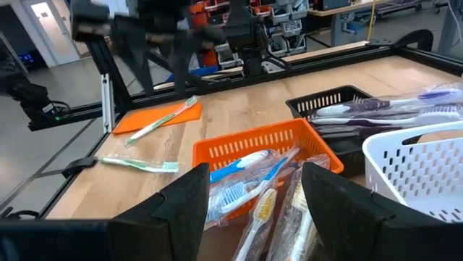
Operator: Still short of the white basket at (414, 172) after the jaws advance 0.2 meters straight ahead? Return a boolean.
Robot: False
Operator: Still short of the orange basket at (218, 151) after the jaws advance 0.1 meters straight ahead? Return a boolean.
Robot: True
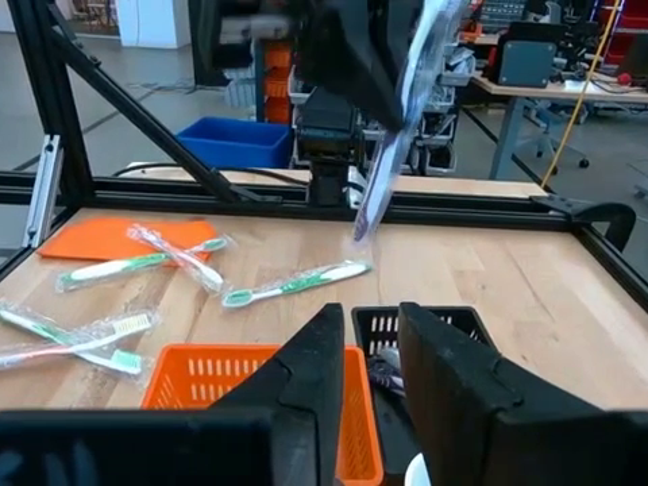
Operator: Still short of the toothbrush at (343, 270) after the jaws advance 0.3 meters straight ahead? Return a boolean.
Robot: True
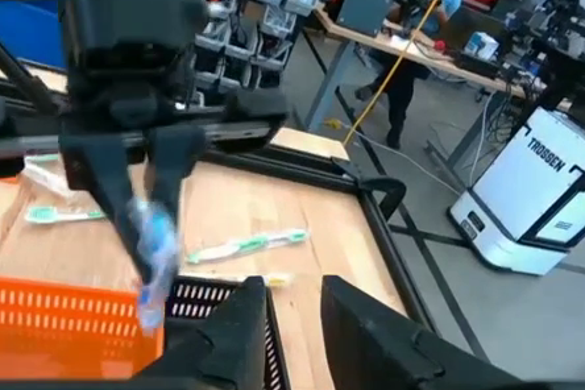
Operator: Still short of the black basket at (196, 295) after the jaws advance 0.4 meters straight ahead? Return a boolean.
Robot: False
